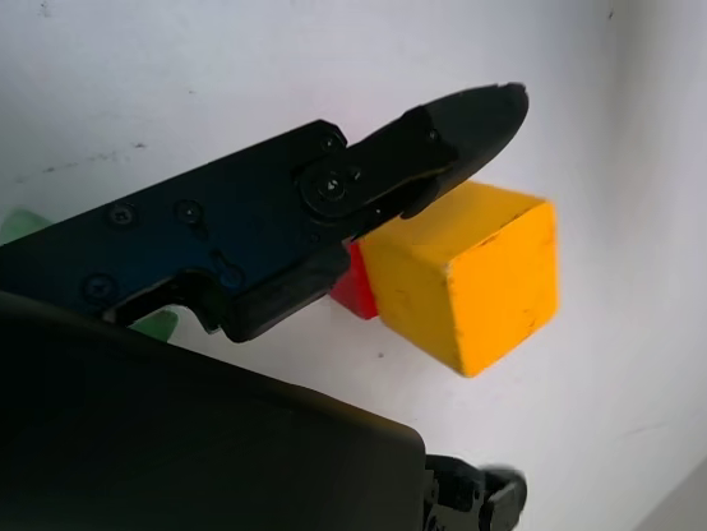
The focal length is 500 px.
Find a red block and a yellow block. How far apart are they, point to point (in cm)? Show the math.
Red block: at (352, 290), depth ≈ 19.5 cm
Yellow block: at (461, 273), depth ≈ 14.7 cm
Gap in the image plane ≈ 3.5 cm
Depth gap = 19.5 − 14.7 = 4.8 cm
Distance = √(gap in the image plane² + depth gap²) = √(3.5² + 4.8²) = 5.9 cm
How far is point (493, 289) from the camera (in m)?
0.157
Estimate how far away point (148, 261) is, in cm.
7.4
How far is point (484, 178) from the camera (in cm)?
27.3
